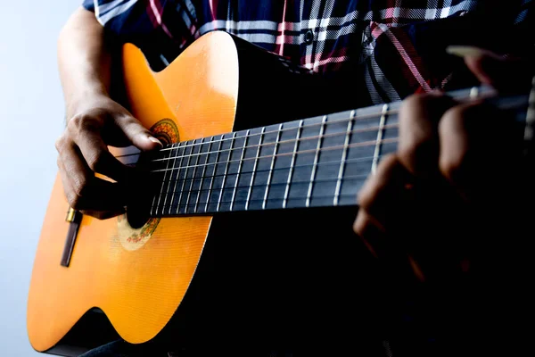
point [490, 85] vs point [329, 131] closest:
Point [490, 85].
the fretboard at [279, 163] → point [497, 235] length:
0.169 m.
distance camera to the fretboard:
0.512 m.
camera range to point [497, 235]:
0.424 m.
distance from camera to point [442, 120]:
0.412 m.
